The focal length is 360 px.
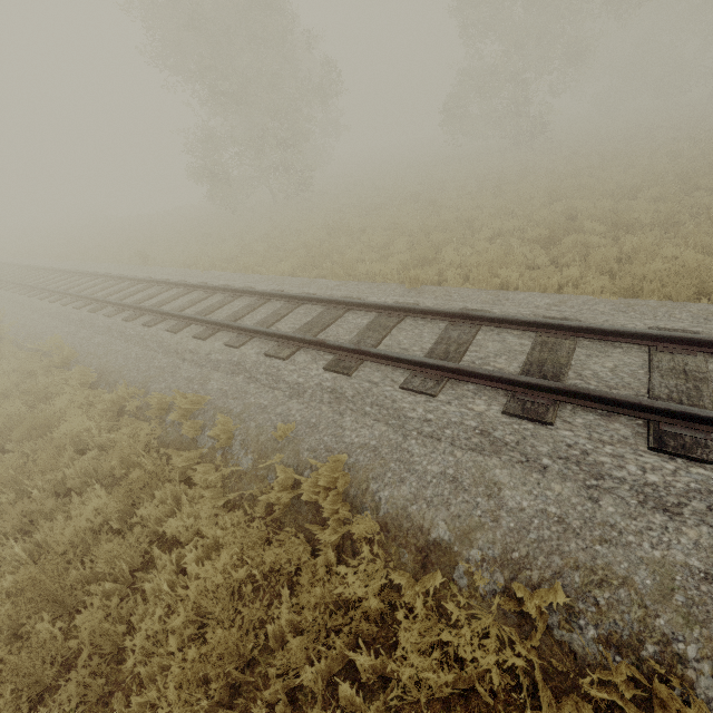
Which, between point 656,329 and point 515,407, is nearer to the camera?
point 515,407

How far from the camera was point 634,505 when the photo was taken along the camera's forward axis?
3.26 meters

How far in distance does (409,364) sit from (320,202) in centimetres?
1972

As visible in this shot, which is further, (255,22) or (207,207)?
(207,207)

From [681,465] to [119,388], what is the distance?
8.06m

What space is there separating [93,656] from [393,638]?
272 cm

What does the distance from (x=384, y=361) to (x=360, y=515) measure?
240 centimetres

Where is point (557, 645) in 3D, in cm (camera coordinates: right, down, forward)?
(158, 226, 279)

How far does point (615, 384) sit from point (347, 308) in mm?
4763

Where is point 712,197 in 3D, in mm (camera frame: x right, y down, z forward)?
(10195, -4547, 10211)

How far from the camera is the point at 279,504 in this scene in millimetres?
4160

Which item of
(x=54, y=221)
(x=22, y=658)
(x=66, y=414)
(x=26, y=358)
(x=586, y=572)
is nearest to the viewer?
(x=586, y=572)

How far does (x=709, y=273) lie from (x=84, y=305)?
50.9 feet

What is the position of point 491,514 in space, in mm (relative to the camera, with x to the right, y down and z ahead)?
(1301, 1515, 3426)

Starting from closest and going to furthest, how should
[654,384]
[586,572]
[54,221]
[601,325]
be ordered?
[586,572] < [654,384] < [601,325] < [54,221]

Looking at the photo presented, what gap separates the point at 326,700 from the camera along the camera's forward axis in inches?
115

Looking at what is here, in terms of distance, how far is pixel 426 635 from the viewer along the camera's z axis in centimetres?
295

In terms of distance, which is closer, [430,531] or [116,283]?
[430,531]

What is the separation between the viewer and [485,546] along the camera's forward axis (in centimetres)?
328

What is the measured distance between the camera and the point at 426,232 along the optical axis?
12.5m

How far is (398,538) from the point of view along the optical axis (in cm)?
365

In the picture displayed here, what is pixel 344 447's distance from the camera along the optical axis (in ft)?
14.7
